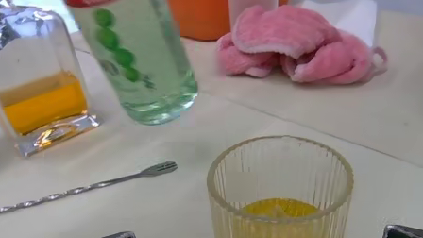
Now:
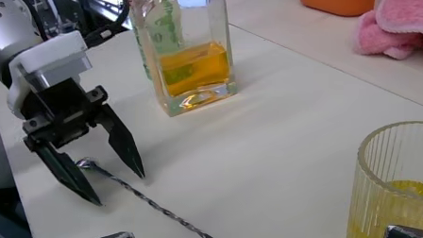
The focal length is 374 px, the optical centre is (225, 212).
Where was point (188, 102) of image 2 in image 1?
[44, 139]
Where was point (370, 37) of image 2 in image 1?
[230, 58]
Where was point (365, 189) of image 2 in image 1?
[222, 216]
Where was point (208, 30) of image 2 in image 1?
[54, 58]
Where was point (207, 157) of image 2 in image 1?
[67, 198]
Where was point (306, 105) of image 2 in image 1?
[174, 130]
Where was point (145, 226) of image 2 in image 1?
out of view
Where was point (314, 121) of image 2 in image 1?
[184, 146]
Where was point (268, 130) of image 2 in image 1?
[135, 161]
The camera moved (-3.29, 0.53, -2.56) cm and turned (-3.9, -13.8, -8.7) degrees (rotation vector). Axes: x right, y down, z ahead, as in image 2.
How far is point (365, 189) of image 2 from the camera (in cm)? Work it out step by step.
In image 1: (222, 216)
Lens distortion: small
With the camera's turn undone = (222, 216) rotated by (3.9, 13.8, 8.7) degrees = (315, 197)
Shift in x = 315 - 365 = -50 px
Pixels from centre = 315 - 225 = 90 px
Depth = (focal length × move right - pixels from centre × move ahead) / shift = (374 × (-3.29) - 90 × (-2.56)) / (-50) = (-1230.46 - (-230.4)) / (-50) = -1000.06 / (-50) = 20.0 cm
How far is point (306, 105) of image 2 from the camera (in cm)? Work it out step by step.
In image 1: (174, 130)
Lens distortion: small
With the camera's turn undone = (174, 130) rotated by (3.9, 13.8, 8.7) degrees = (279, 103)
Shift in x = 279 - 306 = -27 px
Pixels from centre = 279 - 225 = 54 px
Depth = (focal length × move right - pixels from centre × move ahead) / shift = (374 × (-3.29) - 54 × (-2.56)) / (-27) = (-1230.46 - (-138.24)) / (-27) = -1092.22 / (-27) = 40.5 cm
